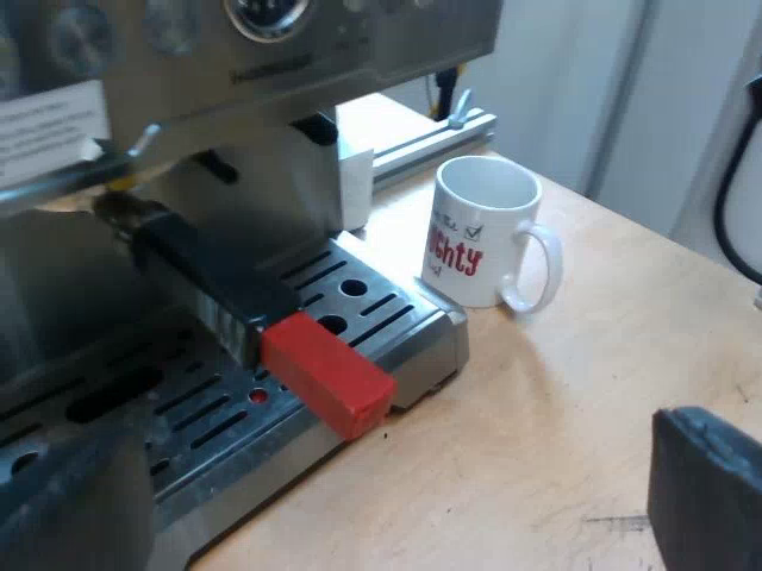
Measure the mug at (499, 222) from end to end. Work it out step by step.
True span ≈ 11.7 cm
Opposite edges: (487, 306), (509, 161)
Span in the image = sqrt((509 - 487)^2 + (306 - 161)^2) = 147 px
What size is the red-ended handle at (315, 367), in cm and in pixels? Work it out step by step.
True span ≈ 4.9 cm
Opposite edges: (265, 330), (382, 418)
Span in the image = sqrt((382 - 265)^2 + (418 - 330)^2) = 146 px
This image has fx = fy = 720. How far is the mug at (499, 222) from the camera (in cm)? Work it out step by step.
Distance = focal length * true span / span in the image = 720 * 11.7 / 147 = 57.3 cm
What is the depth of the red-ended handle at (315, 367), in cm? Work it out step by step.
Distance = focal length * true span / span in the image = 720 * 4.9 / 146 = 24.2 cm
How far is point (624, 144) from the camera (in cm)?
144.2
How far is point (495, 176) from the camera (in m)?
0.583
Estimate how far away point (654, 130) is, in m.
1.387
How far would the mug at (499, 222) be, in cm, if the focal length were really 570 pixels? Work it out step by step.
Distance = focal length * true span / span in the image = 570 * 11.7 / 147 = 45.4 cm
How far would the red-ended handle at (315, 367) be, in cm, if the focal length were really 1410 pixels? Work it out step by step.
Distance = focal length * true span / span in the image = 1410 * 4.9 / 146 = 47.3 cm
